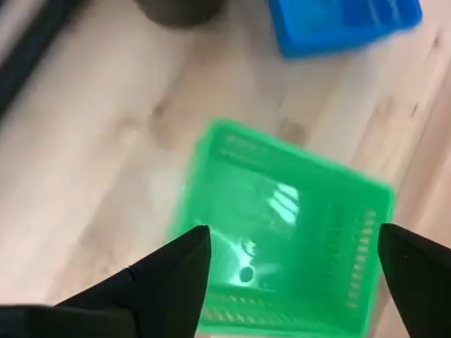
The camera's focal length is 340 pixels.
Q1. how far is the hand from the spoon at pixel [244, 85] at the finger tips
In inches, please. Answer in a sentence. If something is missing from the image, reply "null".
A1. null

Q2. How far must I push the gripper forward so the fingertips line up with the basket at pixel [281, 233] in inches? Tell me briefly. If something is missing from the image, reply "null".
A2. About 6.6 inches.

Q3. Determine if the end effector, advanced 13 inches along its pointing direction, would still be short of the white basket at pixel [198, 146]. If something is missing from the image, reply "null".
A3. null

